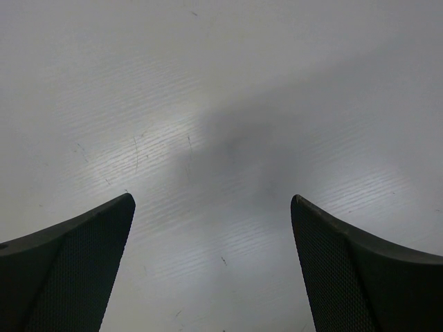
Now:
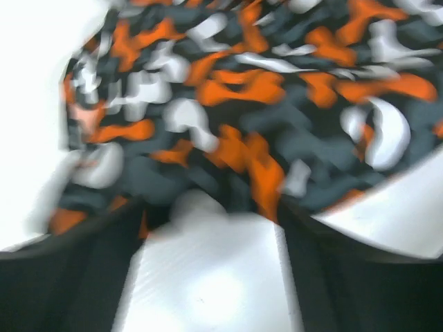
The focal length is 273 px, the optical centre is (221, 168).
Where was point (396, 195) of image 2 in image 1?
out of view
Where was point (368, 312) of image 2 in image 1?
on the gripper
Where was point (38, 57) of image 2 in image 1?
out of view
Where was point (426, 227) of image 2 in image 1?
out of view
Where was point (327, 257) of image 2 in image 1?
on the gripper
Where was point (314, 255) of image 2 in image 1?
on the gripper
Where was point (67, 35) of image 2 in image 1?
out of view
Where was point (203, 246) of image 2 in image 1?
[234, 206]
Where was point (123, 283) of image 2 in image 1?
on the gripper
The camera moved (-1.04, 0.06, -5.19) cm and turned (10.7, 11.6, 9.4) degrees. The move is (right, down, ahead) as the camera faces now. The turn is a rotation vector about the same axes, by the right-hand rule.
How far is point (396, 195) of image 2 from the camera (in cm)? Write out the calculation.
Match in image 1: out of view, so can't triangulate
Estimated depth ~ 40.1 cm
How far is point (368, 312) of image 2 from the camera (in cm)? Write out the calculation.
Match in image 1: it moves with the camera, so can't triangulate
Estimated depth ~ 5.9 cm
